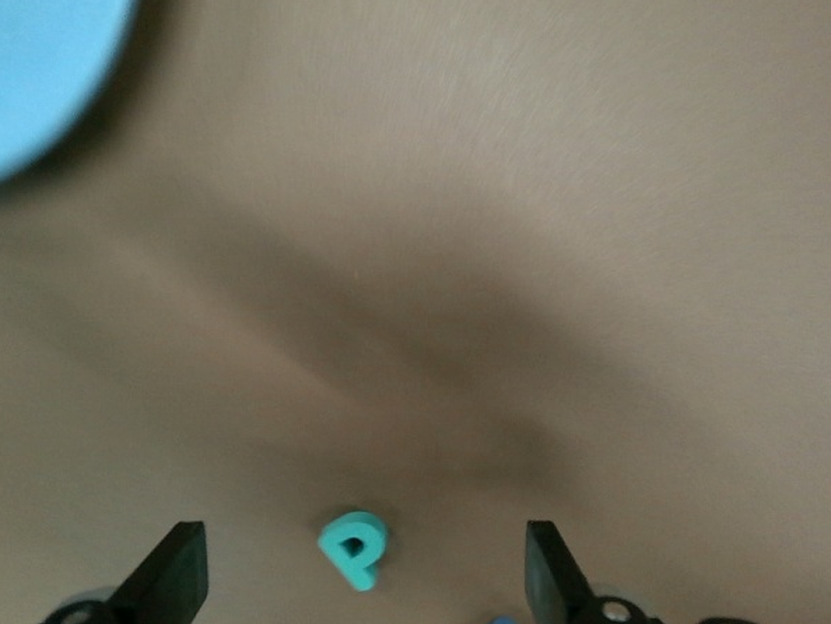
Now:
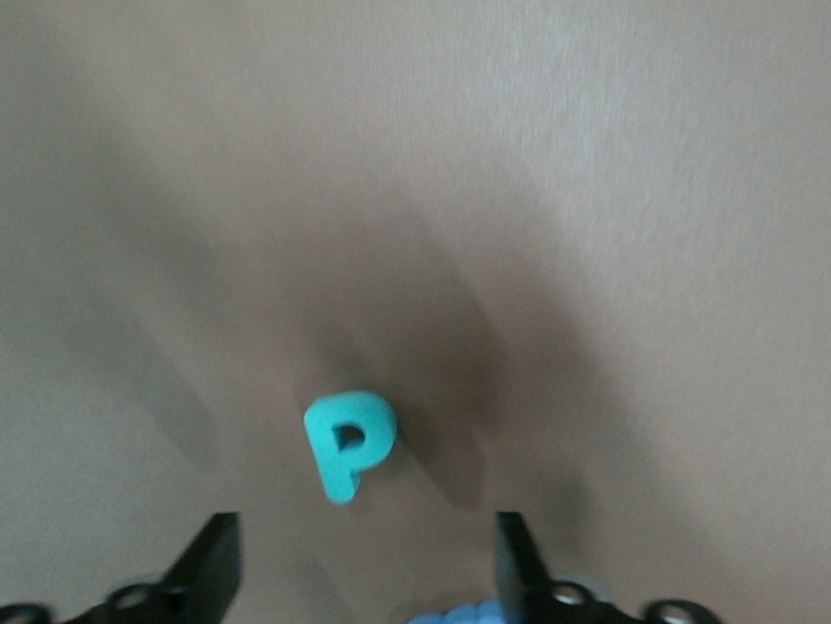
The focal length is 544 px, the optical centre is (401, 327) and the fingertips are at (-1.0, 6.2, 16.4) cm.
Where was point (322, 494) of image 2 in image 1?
[349, 588]
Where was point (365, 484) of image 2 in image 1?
[381, 571]
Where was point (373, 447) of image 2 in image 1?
[374, 547]
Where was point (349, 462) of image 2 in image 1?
[360, 562]
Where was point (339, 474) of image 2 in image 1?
[356, 572]
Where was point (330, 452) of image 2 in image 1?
[345, 559]
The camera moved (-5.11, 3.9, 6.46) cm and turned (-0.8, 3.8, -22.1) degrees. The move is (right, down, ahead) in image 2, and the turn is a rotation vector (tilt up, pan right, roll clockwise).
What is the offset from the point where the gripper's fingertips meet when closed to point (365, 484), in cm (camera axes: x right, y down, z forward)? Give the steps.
Same point in image 1: (381, 571)
Lens distortion: small
With the camera's turn undone = (381, 571) rotated by (0.8, -3.8, 22.1) degrees = (256, 532)
Disparity in x = 256 - 365 = -109 px
Pixels from centre = 256 - 401 = -145 px
Depth = (focal length · move right - pixels from centre · move ahead) / disparity = (544 · (-5.11) - (-145) · 6.46) / (-109) = (-2779.84 - (-936.7)) / (-109) = -1843.14 / (-109) = 16.9 cm
Right of the camera = (x - centre x) · depth / focal length = (365 - 401) · 16.9 / 544 = -1.1 cm
Down from the camera = (y - centre y) · depth / focal length = (484 - 327) · 16.9 / 544 = 4.9 cm
From the fingertips = (right, down, depth) - fingertips = (-1.1, 4.9, 16.9) - (-1.0, 6.2, 16.4) = (-0.1, -1.3, 0.5) cm
Would closing now pinch that exact spot? maybe
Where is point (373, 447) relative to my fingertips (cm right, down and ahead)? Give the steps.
Same point in image 1: (374, 547)
Lens distortion: small
With the camera's turn undone = (374, 547) rotated by (0.8, -3.8, 22.1) degrees = (259, 507)
Disparity in x = 259 - 373 = -114 px
Pixels from centre = 259 - 401 = -142 px
Depth = (focal length · move right - pixels from centre · move ahead) / disparity = (544 · (-5.11) - (-142) · 6.46) / (-114) = (-2779.84 - (-917.32)) / (-114) = -1862.52 / (-114) = 16.3 cm
Right of the camera = (x - centre x) · depth / focal length = (373 - 401) · 16.3 / 544 = -0.8 cm
Down from the camera = (y - centre y) · depth / focal length = (447 - 327) · 16.3 / 544 = 3.6 cm
From the fingertips = (right, down, depth) - fingertips = (-0.8, 3.6, 16.3) - (-1.0, 6.2, 16.4) = (0.2, -2.6, -0.1) cm
Would closing now pinch that exact spot? no
